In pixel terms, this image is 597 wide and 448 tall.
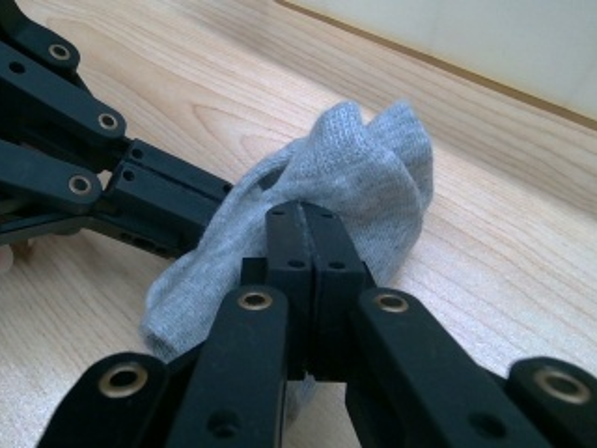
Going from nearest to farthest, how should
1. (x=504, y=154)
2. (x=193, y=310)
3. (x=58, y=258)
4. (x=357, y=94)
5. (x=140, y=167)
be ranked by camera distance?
(x=193, y=310) < (x=140, y=167) < (x=58, y=258) < (x=504, y=154) < (x=357, y=94)

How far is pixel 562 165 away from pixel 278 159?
4.43 inches

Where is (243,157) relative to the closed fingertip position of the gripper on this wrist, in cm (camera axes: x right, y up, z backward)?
(-2.1, 3.2, -4.5)

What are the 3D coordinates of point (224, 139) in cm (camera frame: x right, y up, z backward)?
(-3.0, 3.5, -16.3)

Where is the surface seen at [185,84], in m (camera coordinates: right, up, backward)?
(-0.052, 0.064, -0.184)

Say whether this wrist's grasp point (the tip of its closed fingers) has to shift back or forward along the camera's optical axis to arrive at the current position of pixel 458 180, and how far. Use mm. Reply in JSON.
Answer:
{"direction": "forward", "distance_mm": 36}

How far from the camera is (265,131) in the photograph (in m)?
0.165

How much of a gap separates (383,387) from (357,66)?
16.0cm

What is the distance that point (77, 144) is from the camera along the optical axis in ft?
0.340

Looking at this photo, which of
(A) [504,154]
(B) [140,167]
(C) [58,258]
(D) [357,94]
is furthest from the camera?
(D) [357,94]

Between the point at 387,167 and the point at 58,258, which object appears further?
the point at 58,258

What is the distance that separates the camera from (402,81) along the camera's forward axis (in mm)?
180

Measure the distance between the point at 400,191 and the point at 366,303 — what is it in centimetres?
3.1

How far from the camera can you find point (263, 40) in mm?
202

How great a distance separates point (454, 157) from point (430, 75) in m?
0.048

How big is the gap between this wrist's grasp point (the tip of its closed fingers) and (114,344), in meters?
0.061

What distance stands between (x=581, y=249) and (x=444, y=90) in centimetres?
8.2

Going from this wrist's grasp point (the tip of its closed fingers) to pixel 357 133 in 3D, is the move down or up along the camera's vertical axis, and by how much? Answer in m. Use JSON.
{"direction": "up", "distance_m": 0.025}

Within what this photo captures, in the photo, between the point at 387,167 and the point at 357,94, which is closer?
the point at 387,167

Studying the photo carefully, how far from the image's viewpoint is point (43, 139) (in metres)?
0.100

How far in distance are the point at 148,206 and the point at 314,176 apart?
43 mm

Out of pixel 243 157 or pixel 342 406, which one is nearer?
pixel 342 406

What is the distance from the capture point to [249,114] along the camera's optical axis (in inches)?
6.73

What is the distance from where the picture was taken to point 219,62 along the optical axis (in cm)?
19.3

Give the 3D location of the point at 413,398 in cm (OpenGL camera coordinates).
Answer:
(1.4, -2.2, -5.3)

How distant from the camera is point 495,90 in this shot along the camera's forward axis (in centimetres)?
17.5

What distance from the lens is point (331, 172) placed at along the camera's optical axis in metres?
0.088
